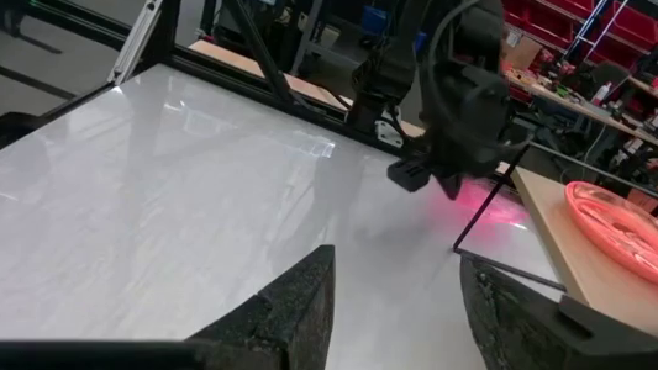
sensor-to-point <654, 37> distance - 354.2 cm
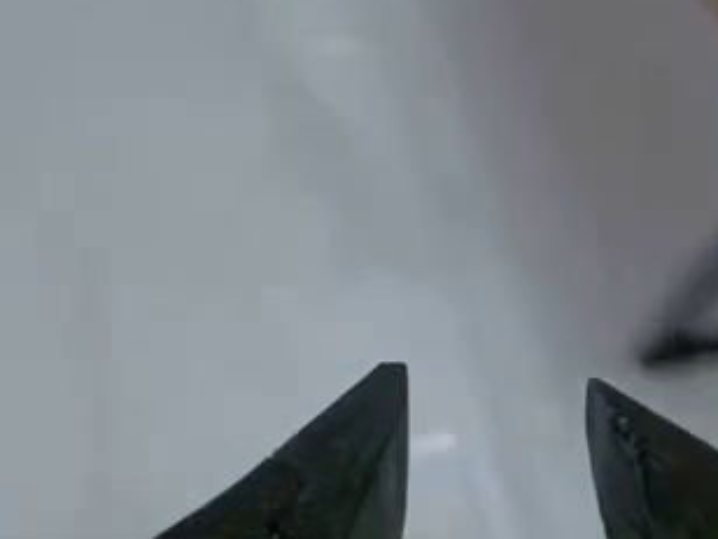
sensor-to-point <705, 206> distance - 32.2 cm
